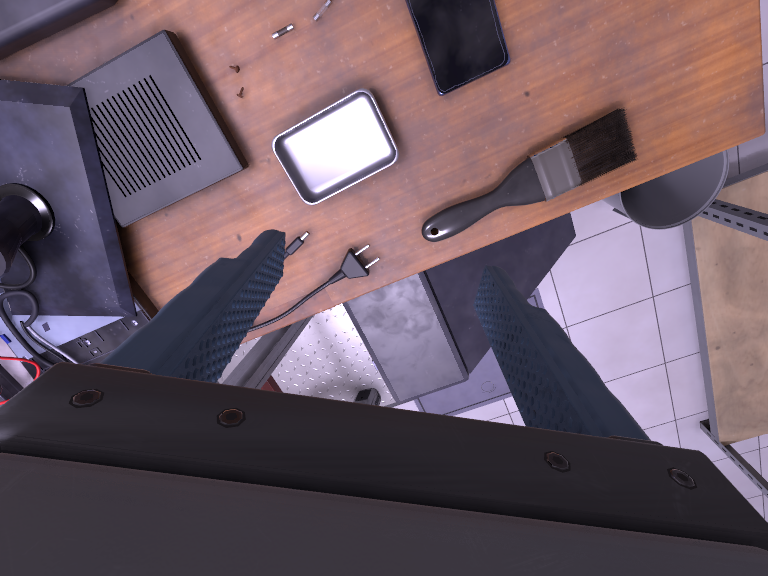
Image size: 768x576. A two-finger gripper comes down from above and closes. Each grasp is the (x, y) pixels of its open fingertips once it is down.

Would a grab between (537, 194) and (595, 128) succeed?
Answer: No

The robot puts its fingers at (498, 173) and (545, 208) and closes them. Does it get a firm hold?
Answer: Yes

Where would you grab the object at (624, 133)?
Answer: [[507, 155], [528, 213]]

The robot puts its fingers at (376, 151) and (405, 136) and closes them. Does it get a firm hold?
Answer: Yes

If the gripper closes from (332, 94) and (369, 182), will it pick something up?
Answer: Yes

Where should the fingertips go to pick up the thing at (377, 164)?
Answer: [[314, 104], [358, 188]]

